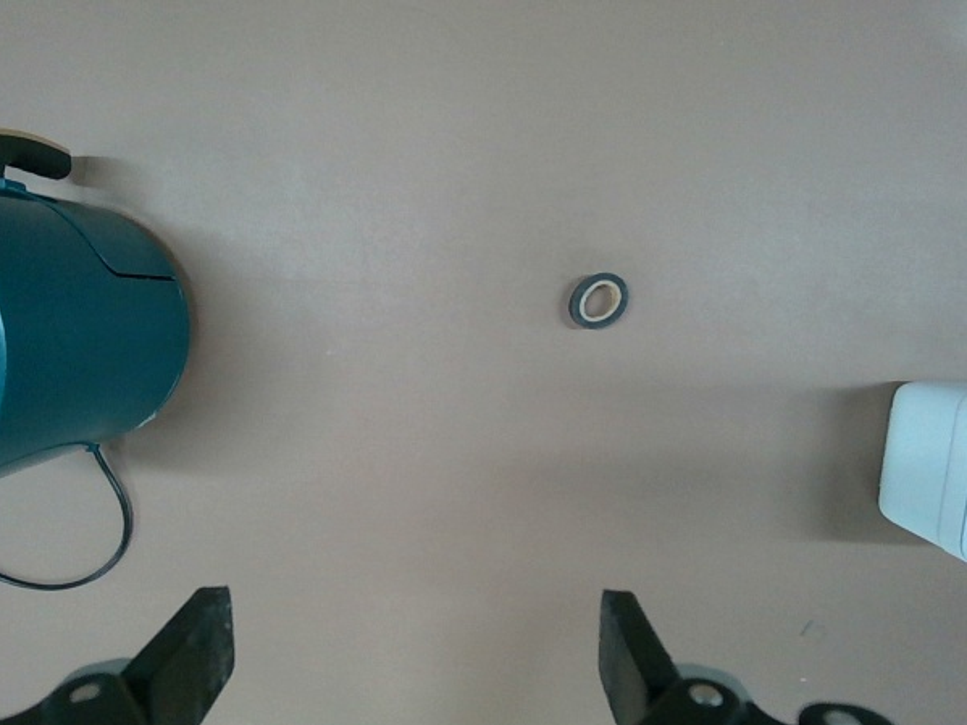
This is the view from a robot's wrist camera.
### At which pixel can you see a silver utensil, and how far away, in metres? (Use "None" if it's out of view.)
None

